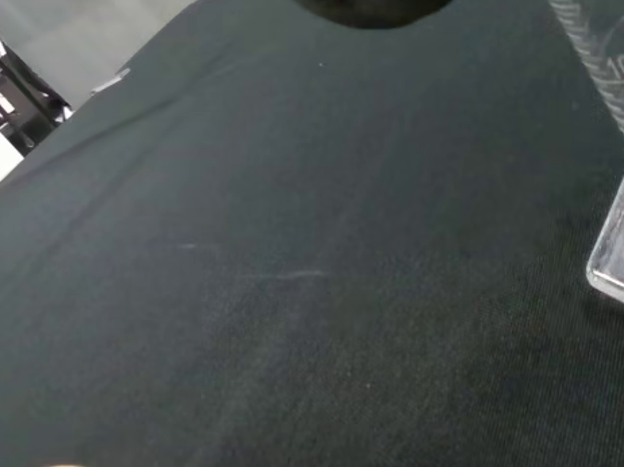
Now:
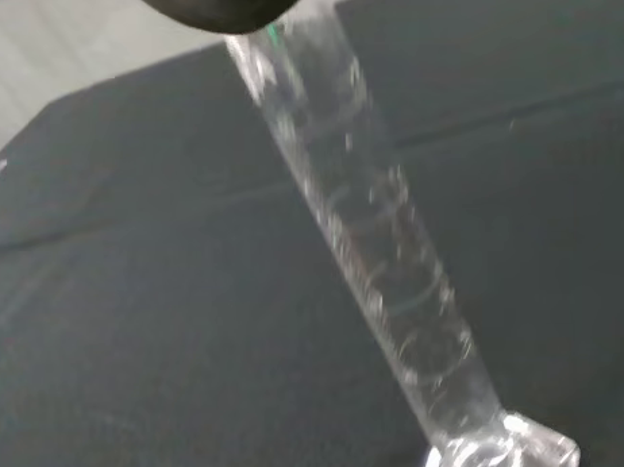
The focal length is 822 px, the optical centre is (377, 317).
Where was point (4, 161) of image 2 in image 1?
[127, 69]
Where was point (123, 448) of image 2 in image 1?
[201, 272]
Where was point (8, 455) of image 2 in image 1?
[80, 302]
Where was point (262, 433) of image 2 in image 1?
[370, 224]
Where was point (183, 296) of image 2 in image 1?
[286, 119]
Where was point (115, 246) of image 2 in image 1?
[220, 98]
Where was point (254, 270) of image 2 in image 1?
[371, 75]
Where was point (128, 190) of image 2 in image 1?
[241, 52]
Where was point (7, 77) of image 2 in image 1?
hidden
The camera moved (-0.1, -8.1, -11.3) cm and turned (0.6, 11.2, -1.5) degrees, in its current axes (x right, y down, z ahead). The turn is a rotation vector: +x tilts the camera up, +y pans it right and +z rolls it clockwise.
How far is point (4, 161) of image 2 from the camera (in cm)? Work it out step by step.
In image 1: (127, 69)
Lens distortion: small
Corrected for the turn = (127, 69) rotated by (-0.6, -11.2, 1.5) degrees = (-54, 49)
Disparity in y = 49 - 161 = -112 px
Pixels from centre = 49 - 317 = -268 px
Depth = (focal length * move down - pixels from centre * move ahead) / disparity = (822 * (-8.1) - (-268) * (-11.3)) / (-112) = (-6658.2 - 3028.4) / (-112) = -9686.6 / (-112) = 86.5 cm
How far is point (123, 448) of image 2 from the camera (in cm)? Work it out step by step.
In image 1: (201, 272)
Lens distortion: small
Corrected for the turn = (201, 272) rotated by (-0.6, -11.2, 1.5) degrees = (25, 271)
Disparity in y = 271 - 448 = -177 px
Pixels from centre = 271 - 317 = -46 px
Depth = (focal length * move down - pixels from centre * move ahead) / disparity = (822 * (-8.1) - (-46) * (-11.3)) / (-177) = (-6658.2 - 519.8) / (-177) = -7178 / (-177) = 40.6 cm
